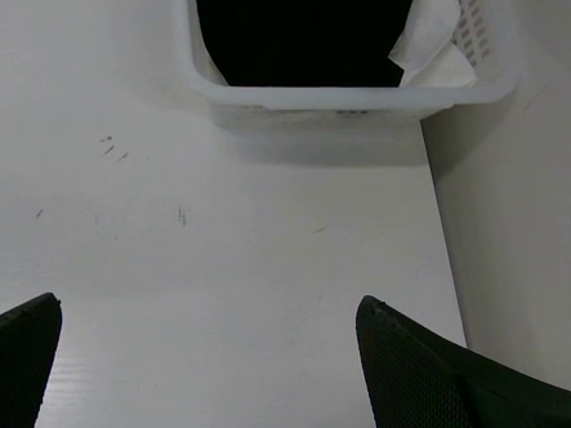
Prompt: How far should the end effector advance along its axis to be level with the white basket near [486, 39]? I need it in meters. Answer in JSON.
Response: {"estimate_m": 0.322}

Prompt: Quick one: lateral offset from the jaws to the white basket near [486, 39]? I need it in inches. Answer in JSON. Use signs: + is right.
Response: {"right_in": 8.7}

